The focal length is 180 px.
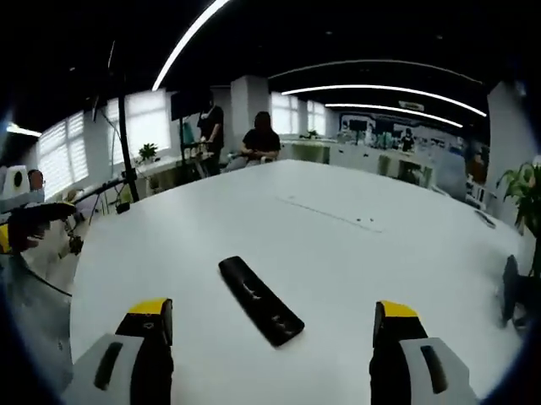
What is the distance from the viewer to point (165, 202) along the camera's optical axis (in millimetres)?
530

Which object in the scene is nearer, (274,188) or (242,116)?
(274,188)

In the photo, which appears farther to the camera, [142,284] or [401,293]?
[142,284]

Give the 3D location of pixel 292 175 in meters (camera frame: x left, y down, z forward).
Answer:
(-0.088, -0.175, 0.759)

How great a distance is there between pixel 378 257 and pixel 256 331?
8.82 inches

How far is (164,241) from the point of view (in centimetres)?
32.5

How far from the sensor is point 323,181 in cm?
66.8

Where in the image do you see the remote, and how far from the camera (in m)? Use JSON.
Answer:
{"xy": [260, 300], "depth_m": 0.189}

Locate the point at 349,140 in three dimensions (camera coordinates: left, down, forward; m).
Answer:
(-2.029, -1.981, 4.055)

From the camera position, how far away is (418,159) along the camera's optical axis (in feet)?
5.57

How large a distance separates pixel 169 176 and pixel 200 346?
7.659 ft

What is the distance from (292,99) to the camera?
4.27 metres

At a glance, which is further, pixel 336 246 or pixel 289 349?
pixel 336 246

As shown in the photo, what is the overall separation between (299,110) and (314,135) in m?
0.91

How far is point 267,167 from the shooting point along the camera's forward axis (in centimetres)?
93.6

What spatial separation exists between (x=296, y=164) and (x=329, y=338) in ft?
3.22

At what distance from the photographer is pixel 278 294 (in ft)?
0.70

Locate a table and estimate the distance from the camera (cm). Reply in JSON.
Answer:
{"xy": [355, 245], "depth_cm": 29.7}

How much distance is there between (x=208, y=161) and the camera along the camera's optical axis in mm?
2085
